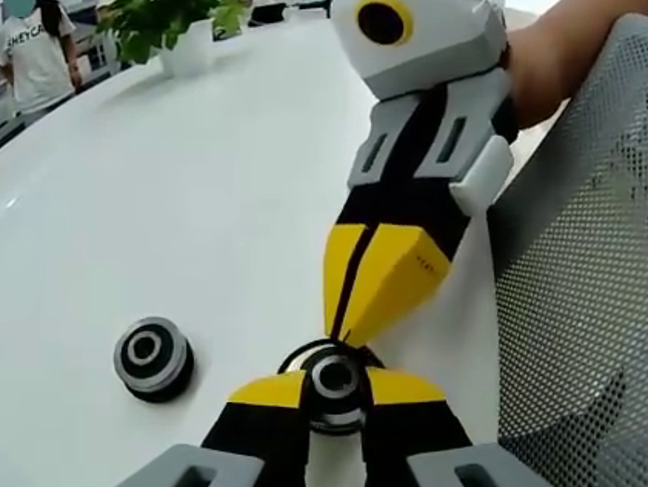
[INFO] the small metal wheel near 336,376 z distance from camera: 0.130m
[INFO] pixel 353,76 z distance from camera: 0.491m
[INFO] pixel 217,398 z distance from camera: 0.139m
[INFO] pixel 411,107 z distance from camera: 0.148m
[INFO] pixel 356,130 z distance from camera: 0.329m
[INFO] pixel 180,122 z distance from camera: 0.406m
